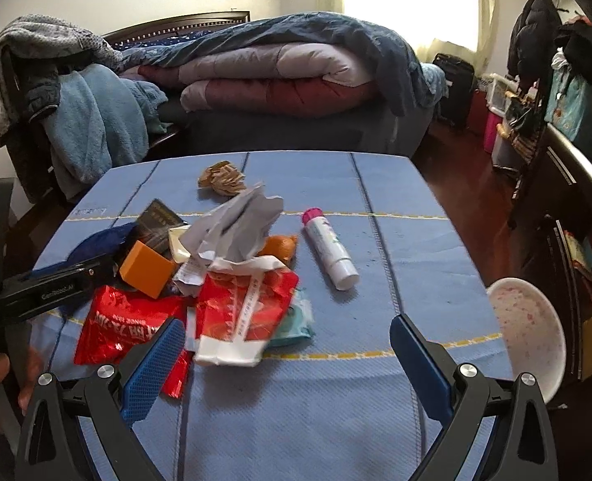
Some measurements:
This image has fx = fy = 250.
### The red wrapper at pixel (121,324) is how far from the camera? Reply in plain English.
The camera's distance to the red wrapper at pixel (121,324) comes out to 5.7 in.

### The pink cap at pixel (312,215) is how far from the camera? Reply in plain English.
The estimated depth of the pink cap at pixel (312,215) from the camera is 9.6 in.

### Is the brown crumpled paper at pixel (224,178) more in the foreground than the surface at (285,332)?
No

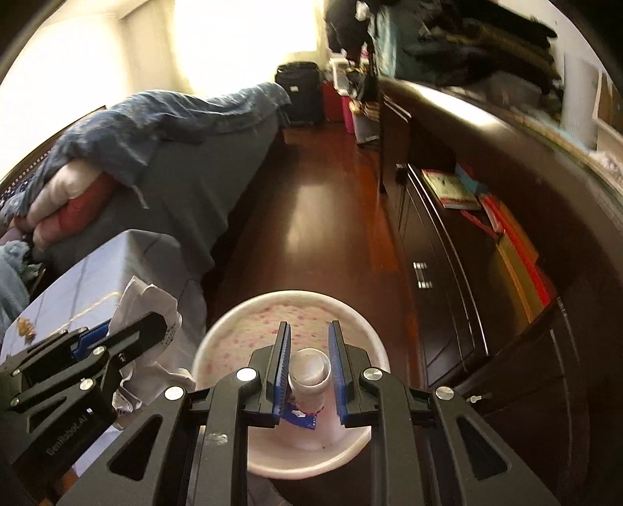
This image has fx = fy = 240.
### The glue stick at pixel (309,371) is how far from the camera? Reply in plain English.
The camera's distance to the glue stick at pixel (309,371) comes out to 4.1 in.

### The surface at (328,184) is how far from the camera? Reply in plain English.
The estimated depth of the surface at (328,184) from the camera is 52.2 in.

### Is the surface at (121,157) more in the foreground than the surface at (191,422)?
No

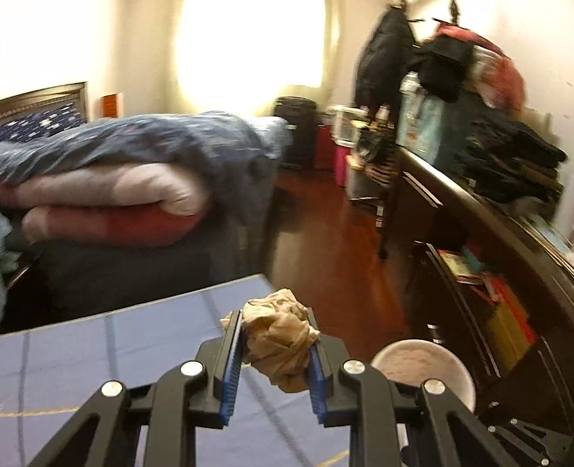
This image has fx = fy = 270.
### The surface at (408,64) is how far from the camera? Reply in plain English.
The camera's distance to the surface at (408,64) comes out to 32.1 in.

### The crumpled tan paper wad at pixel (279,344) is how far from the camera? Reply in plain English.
The estimated depth of the crumpled tan paper wad at pixel (279,344) from the camera is 3.6 in.

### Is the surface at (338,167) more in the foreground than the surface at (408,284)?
No

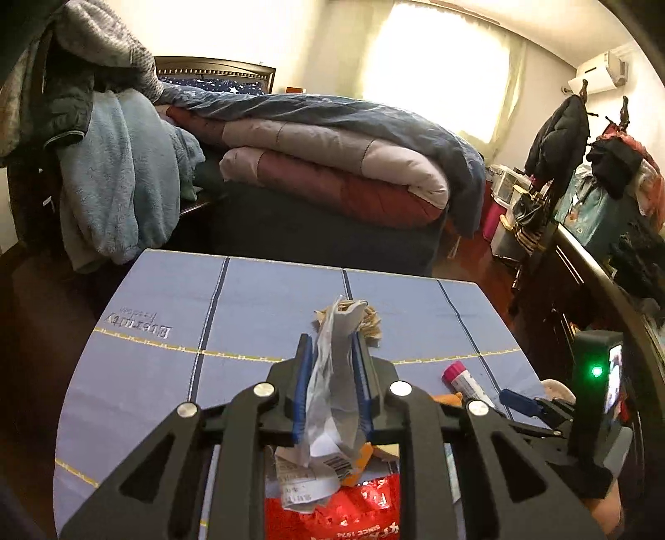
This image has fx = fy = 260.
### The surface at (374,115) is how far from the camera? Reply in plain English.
The camera's distance to the surface at (374,115) comes out to 17.5 in.

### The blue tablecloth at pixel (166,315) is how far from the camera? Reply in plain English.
The estimated depth of the blue tablecloth at pixel (166,315) from the camera is 9.2 in.

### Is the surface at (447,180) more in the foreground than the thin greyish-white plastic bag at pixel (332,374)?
No

